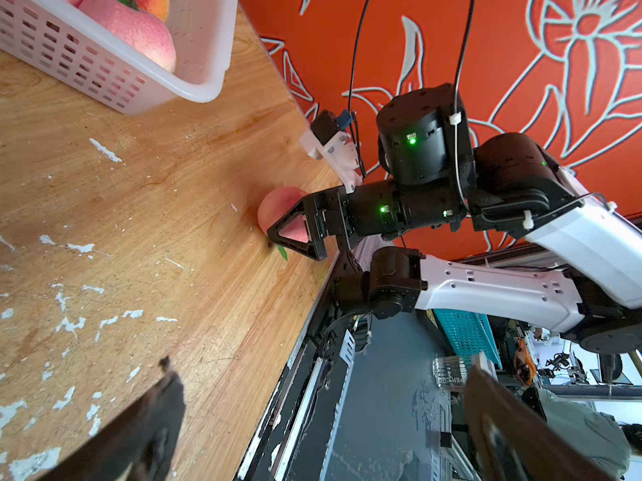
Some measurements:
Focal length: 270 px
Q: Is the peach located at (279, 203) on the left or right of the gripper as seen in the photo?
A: left
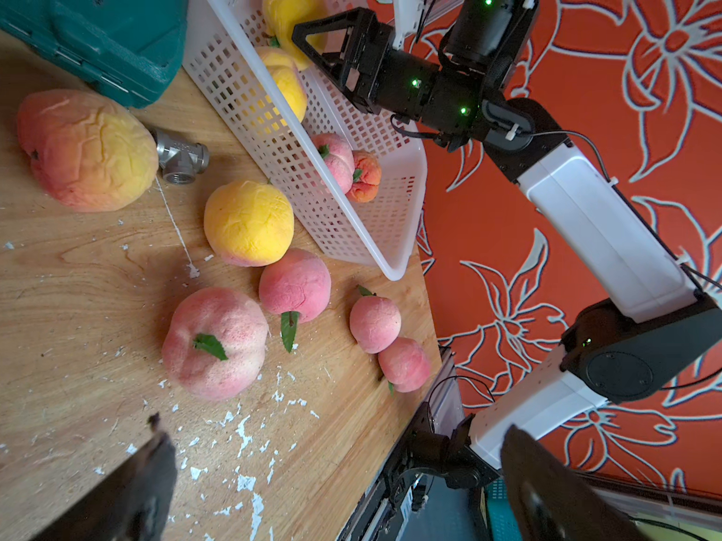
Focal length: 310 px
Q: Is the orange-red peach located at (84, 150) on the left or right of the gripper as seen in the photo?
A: left
